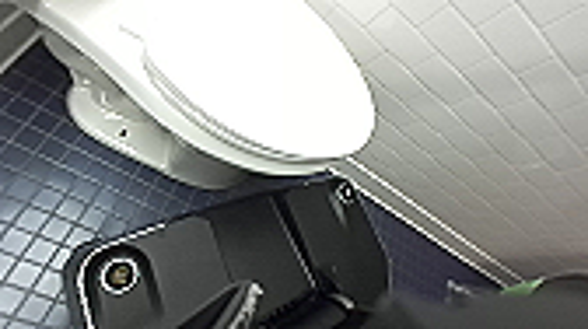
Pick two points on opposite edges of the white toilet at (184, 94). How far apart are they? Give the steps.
Real size ≈ 73.0 cm
Opposite edges: (71, 94), (369, 94)
Size in pixels = 369 - 71 = 298 px
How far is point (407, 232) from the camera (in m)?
1.392
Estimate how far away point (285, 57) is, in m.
0.583
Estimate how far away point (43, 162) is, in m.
0.723
